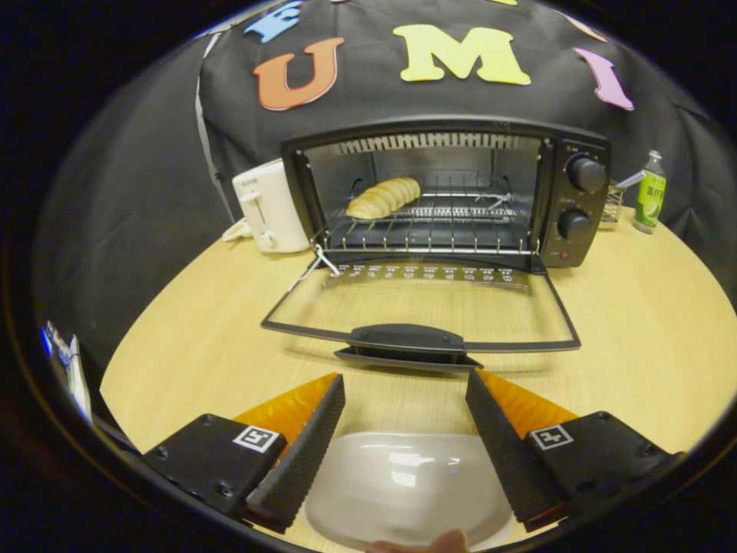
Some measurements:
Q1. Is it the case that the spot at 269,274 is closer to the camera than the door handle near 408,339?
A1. no

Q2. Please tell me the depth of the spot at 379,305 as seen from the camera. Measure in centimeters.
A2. It's roughly 24.9 cm from the lens.

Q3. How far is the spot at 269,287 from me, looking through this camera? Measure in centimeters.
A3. Close to 32.8 cm.

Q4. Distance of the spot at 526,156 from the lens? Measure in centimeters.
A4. It's about 19.6 cm away.

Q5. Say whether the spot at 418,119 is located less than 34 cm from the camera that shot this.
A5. yes

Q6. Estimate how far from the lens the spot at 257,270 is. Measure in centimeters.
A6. Depth: 37.7 cm.

